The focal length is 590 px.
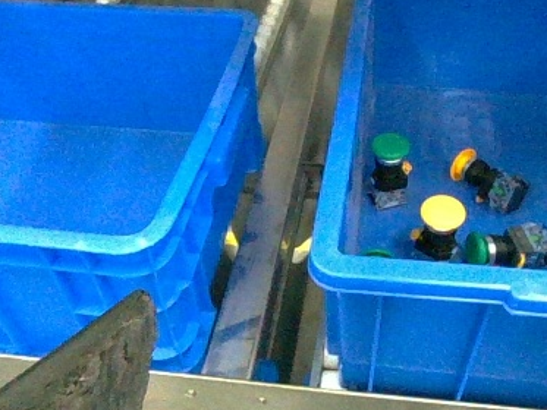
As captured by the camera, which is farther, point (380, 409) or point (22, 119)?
point (22, 119)

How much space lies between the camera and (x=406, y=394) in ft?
1.449

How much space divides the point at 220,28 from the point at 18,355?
0.352m

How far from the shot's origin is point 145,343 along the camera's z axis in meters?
0.099

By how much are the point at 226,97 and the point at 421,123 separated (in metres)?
0.323

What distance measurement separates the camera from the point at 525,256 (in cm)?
50.7

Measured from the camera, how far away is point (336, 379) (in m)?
0.454

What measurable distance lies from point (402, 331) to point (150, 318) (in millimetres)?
310

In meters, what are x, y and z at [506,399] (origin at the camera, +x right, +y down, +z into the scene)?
(0.173, 0.144, 0.420)

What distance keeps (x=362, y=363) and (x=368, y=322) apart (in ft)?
0.177

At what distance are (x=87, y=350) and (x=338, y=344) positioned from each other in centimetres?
35.3

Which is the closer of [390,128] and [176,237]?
[176,237]

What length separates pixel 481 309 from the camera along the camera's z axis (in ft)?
1.146

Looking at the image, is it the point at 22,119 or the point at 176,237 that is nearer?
the point at 176,237

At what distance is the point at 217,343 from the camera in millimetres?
461

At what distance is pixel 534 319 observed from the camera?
34.5 cm

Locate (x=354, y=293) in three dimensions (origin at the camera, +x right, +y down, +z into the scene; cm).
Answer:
(5.0, 5.4, 35.6)

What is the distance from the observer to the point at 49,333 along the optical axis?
444 mm

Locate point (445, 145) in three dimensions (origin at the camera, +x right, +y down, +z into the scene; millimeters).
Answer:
(204, -70, 677)

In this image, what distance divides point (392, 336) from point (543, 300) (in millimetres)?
112

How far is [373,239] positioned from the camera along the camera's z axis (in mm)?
577
